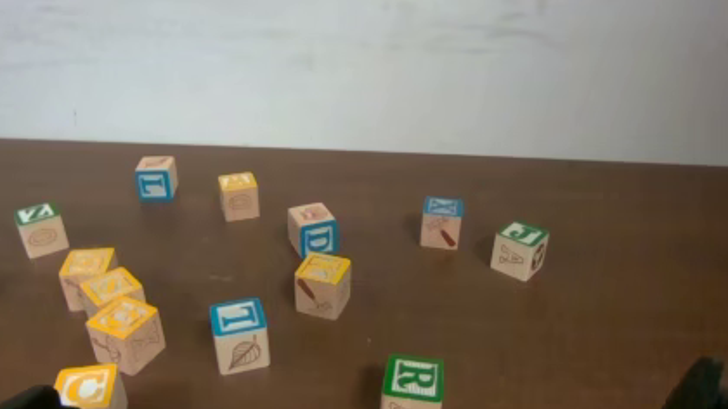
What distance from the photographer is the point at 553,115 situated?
621 mm

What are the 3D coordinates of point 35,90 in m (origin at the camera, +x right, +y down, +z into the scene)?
(-0.371, -0.128, 0.620)

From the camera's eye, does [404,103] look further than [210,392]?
Yes

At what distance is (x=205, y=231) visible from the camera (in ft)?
1.559

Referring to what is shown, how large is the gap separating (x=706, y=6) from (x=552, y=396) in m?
0.446

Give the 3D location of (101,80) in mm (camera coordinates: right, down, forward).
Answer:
(-291, -137, 612)

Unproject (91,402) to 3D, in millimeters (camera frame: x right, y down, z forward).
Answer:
(-135, 98, 270)

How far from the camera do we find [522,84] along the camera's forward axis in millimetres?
604

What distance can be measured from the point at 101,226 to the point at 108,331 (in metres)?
0.191

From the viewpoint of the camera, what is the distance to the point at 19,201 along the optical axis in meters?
0.513

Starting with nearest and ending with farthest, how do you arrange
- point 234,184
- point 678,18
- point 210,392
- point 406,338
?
point 210,392, point 406,338, point 234,184, point 678,18

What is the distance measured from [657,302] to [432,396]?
0.223 meters

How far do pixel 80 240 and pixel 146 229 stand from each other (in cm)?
5.3

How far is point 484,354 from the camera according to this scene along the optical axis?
35.4 cm

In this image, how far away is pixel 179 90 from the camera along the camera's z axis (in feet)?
2.019

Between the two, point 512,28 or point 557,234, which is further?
point 512,28

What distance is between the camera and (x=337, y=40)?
0.585 meters

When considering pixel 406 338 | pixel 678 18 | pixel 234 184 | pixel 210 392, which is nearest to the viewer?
pixel 210 392

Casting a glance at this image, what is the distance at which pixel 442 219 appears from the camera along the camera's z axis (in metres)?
0.461

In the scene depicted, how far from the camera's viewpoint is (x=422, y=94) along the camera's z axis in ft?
2.008

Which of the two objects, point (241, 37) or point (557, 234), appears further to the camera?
point (241, 37)

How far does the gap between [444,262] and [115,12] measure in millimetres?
424

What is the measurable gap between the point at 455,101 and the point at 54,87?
44.5cm
